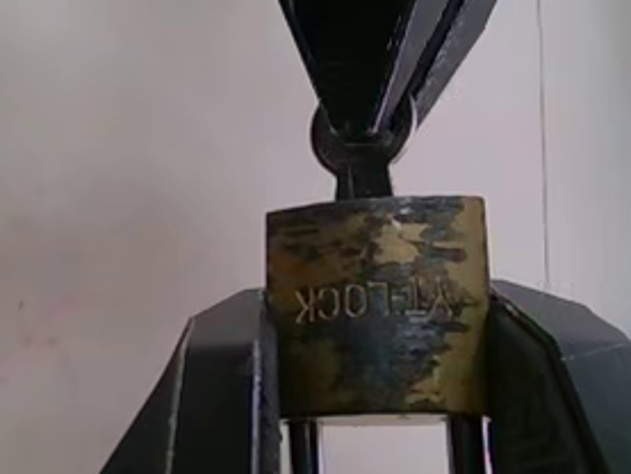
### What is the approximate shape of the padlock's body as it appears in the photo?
Roughly square

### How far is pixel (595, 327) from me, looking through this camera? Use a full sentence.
Relative to the camera, pixel (595, 327) sits at a depth of 81 millimeters.

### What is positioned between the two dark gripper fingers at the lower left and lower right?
A worn padlock

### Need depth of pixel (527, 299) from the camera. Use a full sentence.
Measured from the camera, pixel (527, 299) is 89 millimeters away.

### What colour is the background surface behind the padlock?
The background surface is a pale, pinkish grey.

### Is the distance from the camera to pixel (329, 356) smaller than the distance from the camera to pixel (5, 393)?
Yes

